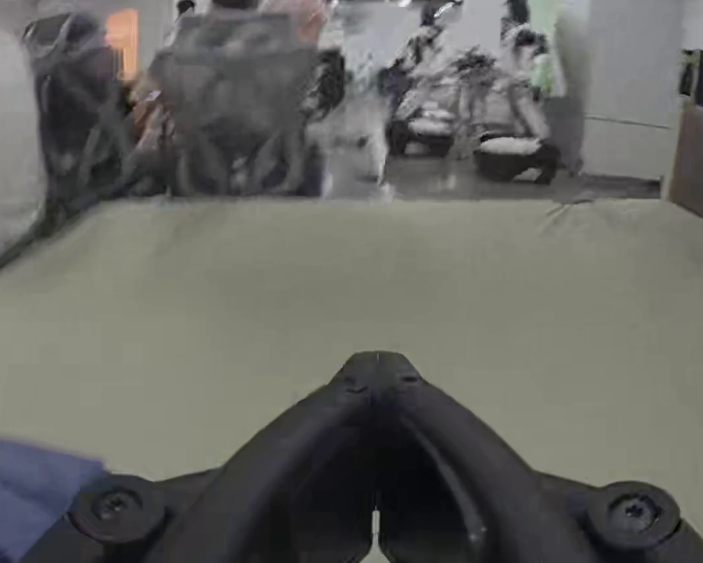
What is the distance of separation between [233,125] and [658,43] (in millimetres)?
3432

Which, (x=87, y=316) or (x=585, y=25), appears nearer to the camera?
(x=87, y=316)

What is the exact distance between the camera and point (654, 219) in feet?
2.794

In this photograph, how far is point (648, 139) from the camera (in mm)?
2433

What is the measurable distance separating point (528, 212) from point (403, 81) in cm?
323.5

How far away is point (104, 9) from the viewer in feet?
15.383

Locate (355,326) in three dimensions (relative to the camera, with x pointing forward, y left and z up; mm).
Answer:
(565, -5, -68)

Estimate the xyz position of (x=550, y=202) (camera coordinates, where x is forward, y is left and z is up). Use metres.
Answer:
(0.998, -0.595, 0.214)

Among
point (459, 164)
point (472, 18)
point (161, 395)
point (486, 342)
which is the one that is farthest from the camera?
point (472, 18)

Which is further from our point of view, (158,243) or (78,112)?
(78,112)

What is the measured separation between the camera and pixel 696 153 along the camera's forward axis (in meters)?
0.801

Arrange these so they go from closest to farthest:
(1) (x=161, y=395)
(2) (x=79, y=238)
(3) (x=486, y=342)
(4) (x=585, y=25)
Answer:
1. (1) (x=161, y=395)
2. (3) (x=486, y=342)
3. (2) (x=79, y=238)
4. (4) (x=585, y=25)

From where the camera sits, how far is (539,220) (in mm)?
884

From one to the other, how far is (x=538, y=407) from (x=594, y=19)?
3.193 meters

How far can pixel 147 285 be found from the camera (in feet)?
2.151

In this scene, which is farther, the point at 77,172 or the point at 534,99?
the point at 534,99

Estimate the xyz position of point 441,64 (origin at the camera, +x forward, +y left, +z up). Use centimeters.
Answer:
(305.8, -85.3, 204.1)

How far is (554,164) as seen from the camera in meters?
2.592

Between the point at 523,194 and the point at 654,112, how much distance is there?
158.5 cm

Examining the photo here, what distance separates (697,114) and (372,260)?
3.772 ft

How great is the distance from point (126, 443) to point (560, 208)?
3.639ft

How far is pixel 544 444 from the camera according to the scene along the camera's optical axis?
1.184ft

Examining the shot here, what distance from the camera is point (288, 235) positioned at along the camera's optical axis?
2.758 feet
